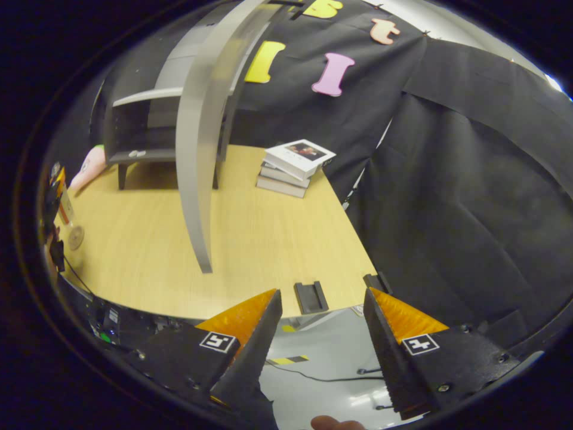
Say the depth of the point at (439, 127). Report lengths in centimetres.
About 63.6 centimetres
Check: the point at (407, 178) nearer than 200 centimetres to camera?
Yes
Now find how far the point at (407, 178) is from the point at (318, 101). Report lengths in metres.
About 0.613 metres
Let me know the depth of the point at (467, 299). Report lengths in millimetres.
About 562 millimetres
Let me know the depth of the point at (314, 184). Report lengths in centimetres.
About 72.3 centimetres
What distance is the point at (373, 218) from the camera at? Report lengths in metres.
About 1.077 metres
